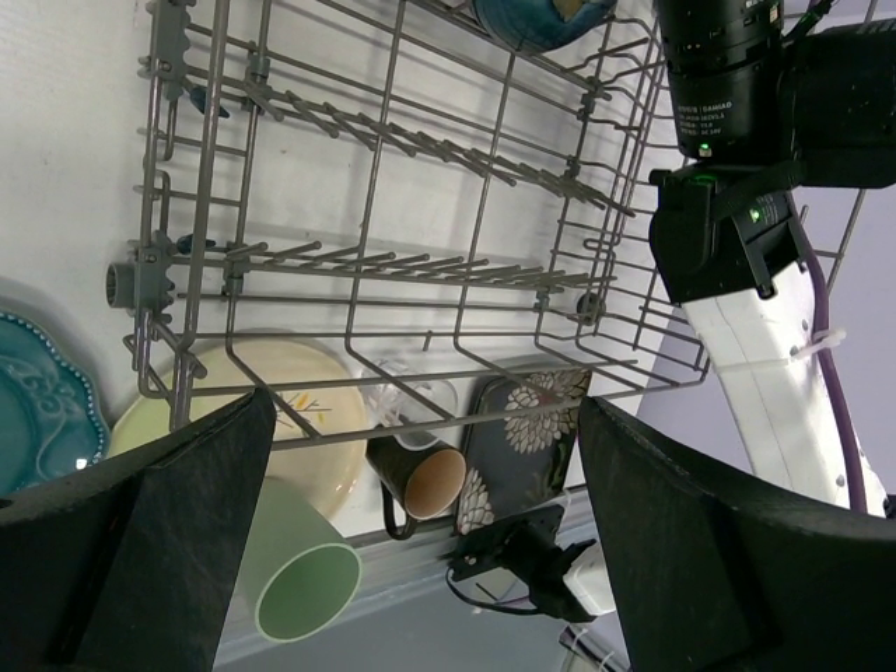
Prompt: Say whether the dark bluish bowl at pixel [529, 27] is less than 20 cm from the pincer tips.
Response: no

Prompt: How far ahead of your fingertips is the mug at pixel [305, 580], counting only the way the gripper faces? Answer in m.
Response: 0.038

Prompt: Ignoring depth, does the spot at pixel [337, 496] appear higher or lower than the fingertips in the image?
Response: lower

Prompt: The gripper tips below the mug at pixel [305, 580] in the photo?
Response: no

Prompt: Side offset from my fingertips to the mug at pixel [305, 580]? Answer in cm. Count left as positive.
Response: 9.9

